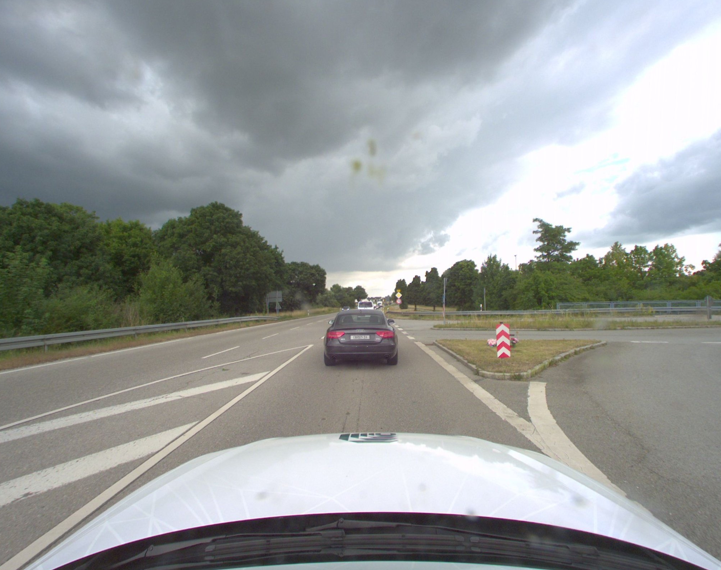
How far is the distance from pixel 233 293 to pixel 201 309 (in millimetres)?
9363

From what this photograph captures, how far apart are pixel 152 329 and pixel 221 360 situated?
26.4 feet

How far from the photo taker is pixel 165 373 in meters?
7.97

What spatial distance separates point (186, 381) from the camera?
6.96 metres

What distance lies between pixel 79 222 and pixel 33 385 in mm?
27987

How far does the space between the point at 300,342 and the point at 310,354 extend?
3668 mm

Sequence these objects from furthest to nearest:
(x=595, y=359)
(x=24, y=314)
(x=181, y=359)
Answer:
(x=24, y=314) → (x=181, y=359) → (x=595, y=359)

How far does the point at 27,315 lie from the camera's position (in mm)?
11906

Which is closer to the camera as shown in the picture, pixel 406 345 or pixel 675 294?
pixel 406 345

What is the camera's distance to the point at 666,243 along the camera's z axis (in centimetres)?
4837

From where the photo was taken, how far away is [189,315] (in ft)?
71.1

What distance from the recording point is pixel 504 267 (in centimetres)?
4965

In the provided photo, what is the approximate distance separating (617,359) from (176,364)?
11635 mm

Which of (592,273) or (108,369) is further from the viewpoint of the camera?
(592,273)

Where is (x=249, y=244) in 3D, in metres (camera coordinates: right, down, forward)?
(-10.85, -3.86, 34.20)

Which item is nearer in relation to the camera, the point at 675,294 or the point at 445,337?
the point at 445,337

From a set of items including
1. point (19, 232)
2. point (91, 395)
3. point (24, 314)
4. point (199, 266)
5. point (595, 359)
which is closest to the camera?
point (91, 395)

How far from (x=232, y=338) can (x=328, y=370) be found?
10.5 metres

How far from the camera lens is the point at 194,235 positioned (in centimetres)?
3352

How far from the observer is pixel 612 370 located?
7470 mm

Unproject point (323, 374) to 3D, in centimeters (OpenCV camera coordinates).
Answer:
(-81, 195, 753)

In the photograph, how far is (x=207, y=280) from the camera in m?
33.0

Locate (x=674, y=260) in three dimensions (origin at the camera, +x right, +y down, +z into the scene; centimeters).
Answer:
(4194, -317, 4624)
